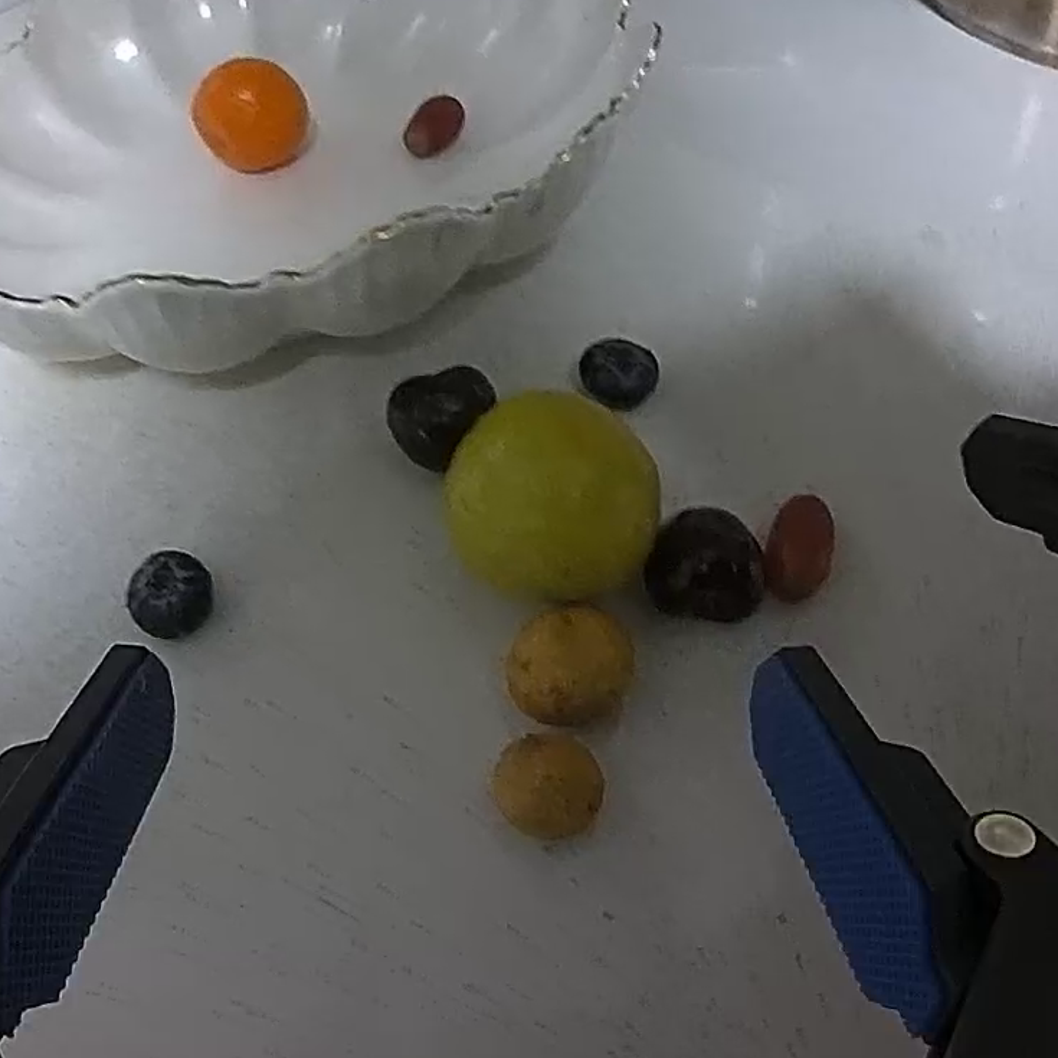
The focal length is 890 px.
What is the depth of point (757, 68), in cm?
38.4
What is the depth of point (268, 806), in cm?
18.1
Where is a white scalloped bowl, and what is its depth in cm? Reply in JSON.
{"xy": [66, 206], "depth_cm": 32.7}
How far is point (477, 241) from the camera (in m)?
0.222
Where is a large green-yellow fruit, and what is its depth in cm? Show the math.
Position in the image: (554, 491)
Opposite edges: (446, 496), (658, 496)
Span in the image = 658 − 446 = 212 px
Physical span ≈ 4.6 cm
Depth = focal length × physical span ÷ span in the image = 890 × 4.6 ÷ 212 = 19.3 cm
